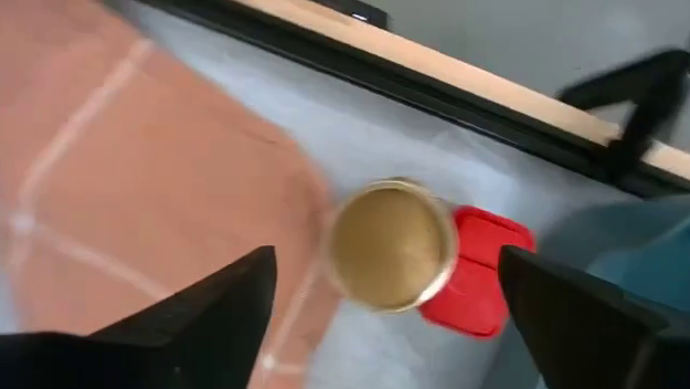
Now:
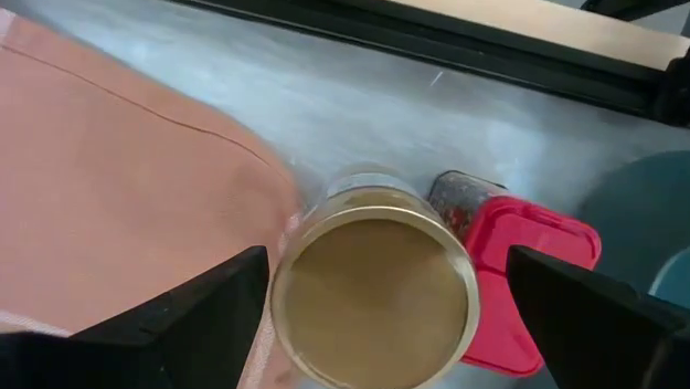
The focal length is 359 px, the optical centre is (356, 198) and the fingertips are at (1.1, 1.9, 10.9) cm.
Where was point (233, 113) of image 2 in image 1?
[295, 135]
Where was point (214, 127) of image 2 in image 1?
[279, 142]
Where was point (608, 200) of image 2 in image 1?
[565, 237]
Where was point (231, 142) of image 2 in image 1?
[290, 153]
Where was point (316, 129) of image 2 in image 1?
[352, 155]
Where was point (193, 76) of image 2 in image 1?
[270, 105]
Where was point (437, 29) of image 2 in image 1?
[447, 94]
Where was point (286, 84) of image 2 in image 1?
[335, 119]
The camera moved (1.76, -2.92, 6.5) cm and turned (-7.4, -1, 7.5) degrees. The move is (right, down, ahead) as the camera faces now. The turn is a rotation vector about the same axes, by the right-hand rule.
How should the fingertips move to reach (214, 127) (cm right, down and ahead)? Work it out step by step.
Same point in image 1: (279, 142)
Lens distortion: small
Without the rotation = (279, 142) rotated by (7.4, 1, -7.5) degrees = (274, 104)
Shift in x = 274 - 214 = 60 px
Pixels from centre = 274 - 356 = -82 px
Depth = (focal length × move right - pixels from centre × move ahead) / shift = (359 × 1.76 - (-82) × 6.5) / 60 = (631.84 - (-533)) / 60 = 1164.84 / 60 = 19.4 cm
Right of the camera = (x - centre x) × depth / focal length = (214 - 356) × 19.4 / 359 = -7.7 cm
Down from the camera = (y - centre y) × depth / focal length = (127 - 198) × 19.4 / 359 = -3.8 cm
From the fingertips = (right, down, depth) - fingertips = (-7.7, -3.8, 19.4) - (1.1, 1.9, 10.9) = (-8.8, -5.7, 8.5) cm
Between the fingers? no
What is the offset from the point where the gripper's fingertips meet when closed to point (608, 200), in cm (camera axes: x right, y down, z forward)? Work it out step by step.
Same point in image 1: (565, 237)
Lens distortion: small
Without the rotation = (565, 237) rotated by (7.4, 1, -7.5) degrees = (574, 163)
Shift in y = 163 - 200 = -37 px
Pixels from centre = 163 - 198 = -35 px
Depth = (focal length × move down - pixels from centre × move ahead) / shift = (359 × (-2.92) - (-35) × 6.5) / (-37) = (-1048.28 - (-227.5)) / (-37) = -820.78 / (-37) = 22.2 cm
Right of the camera ≈ 15.8 cm
Down from the camera ≈ 0.1 cm
From the fingertips = (right, down, depth) - fingertips = (15.8, 0.1, 22.2) - (1.1, 1.9, 10.9) = (14.7, -1.8, 11.3) cm
Between the fingers? no
